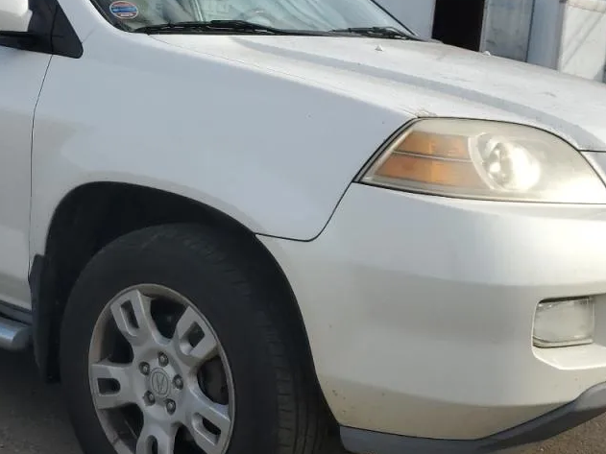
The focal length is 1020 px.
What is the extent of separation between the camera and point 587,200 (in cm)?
257

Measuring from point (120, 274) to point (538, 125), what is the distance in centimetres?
117

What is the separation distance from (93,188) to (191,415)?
70 cm

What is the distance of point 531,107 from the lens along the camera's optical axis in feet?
9.07

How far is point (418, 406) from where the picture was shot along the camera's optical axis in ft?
8.08

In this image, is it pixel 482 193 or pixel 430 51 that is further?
pixel 430 51

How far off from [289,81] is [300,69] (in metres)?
0.15

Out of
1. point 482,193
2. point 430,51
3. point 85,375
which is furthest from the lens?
point 430,51

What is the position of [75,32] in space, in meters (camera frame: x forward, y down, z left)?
(3.00, -0.58, 0.68)

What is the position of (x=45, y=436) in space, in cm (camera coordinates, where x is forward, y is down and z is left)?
(346, 72, 88)

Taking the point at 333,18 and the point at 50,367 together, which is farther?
the point at 333,18

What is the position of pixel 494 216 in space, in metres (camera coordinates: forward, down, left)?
(2.38, -0.03, -0.43)

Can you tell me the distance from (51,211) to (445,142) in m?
1.20

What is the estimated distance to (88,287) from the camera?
289 centimetres

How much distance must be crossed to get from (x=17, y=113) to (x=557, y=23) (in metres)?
17.7

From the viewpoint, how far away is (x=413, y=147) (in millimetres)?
2445

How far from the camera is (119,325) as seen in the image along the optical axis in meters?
2.86

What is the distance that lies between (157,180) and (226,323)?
0.43 meters

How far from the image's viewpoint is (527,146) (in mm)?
2577

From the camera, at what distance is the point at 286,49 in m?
3.04

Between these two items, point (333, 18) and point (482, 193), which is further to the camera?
point (333, 18)

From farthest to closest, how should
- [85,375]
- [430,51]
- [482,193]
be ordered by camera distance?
[430,51], [85,375], [482,193]

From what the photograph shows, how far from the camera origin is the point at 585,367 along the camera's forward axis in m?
2.50
